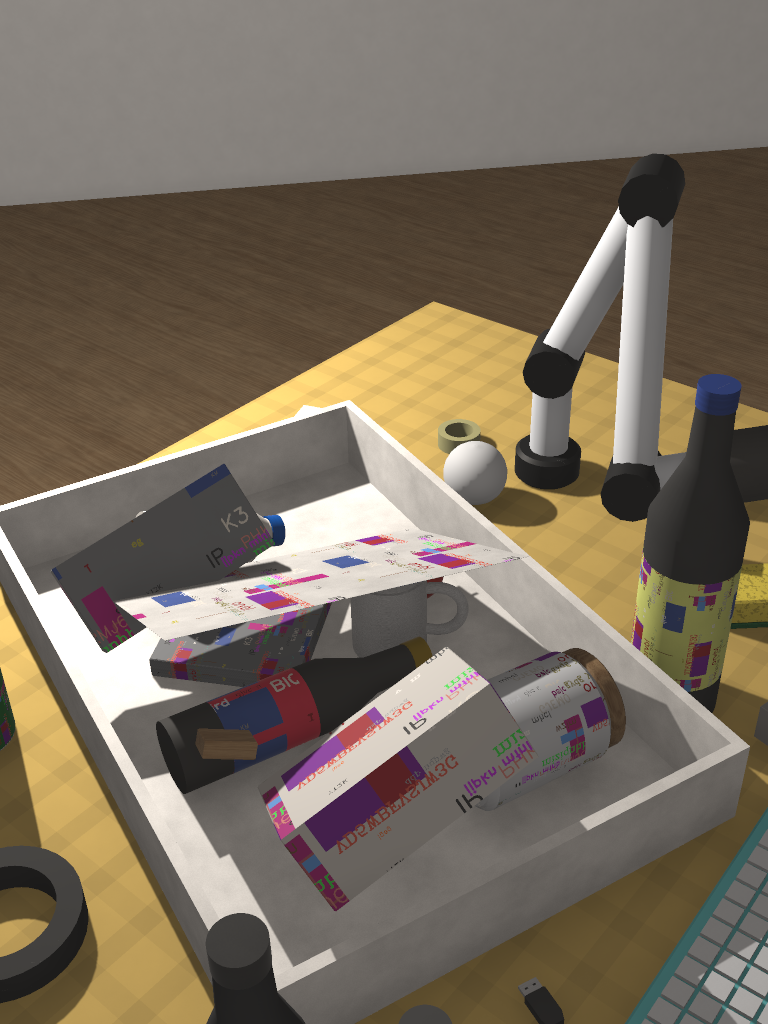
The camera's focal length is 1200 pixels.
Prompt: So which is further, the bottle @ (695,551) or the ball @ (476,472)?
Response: the ball

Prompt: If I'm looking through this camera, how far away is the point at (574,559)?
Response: 118.0 cm

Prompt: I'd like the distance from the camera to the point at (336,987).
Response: 74.7 cm

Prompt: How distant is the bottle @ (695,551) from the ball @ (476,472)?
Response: 36.3 cm

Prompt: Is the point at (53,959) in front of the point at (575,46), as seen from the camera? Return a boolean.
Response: true

